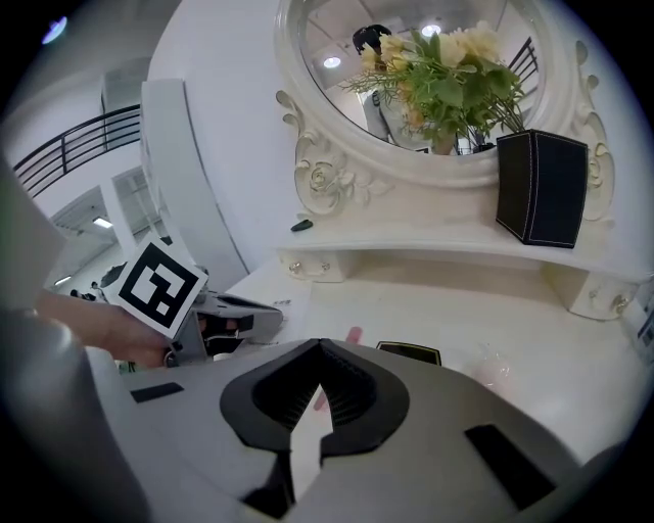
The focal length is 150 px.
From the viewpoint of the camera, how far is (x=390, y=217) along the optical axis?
27.2 cm

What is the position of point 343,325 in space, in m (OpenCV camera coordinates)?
(0.026, 0.084, 0.202)

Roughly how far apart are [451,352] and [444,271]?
15.5 cm

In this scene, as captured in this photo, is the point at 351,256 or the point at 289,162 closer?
the point at 351,256

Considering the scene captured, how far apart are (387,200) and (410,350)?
246mm

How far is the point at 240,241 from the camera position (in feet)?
2.536

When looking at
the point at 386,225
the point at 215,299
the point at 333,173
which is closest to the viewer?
the point at 215,299

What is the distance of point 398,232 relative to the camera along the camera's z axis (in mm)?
208

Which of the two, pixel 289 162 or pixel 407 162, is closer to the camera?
pixel 407 162

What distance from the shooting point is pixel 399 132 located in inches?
8.68

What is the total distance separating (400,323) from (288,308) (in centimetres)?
17.8

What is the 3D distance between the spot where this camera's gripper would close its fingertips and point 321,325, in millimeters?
110

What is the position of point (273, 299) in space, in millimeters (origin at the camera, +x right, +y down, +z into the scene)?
(-103, 72, 296)

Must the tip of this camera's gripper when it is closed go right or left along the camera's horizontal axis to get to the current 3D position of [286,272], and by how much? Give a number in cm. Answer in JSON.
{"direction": "left", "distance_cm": 8.4}

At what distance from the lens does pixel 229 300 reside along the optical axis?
0.634 ft

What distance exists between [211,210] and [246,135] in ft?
1.617

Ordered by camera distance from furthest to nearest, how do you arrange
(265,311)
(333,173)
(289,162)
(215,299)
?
(289,162)
(333,173)
(265,311)
(215,299)

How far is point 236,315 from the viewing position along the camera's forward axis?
5.94 inches

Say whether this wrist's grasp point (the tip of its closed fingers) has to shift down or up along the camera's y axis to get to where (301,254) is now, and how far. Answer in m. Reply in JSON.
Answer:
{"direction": "up", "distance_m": 0.070}

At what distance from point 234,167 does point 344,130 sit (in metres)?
0.502

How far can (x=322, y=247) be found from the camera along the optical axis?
238 millimetres

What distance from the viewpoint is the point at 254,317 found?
6.71 inches

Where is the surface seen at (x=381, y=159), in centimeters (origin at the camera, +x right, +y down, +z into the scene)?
(9.4, -17.3, 22.0)

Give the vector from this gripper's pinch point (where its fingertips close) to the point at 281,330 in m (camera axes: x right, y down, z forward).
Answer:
(-0.059, 0.048, 0.113)

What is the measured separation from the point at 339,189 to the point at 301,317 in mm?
256

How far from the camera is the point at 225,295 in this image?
0.195 meters
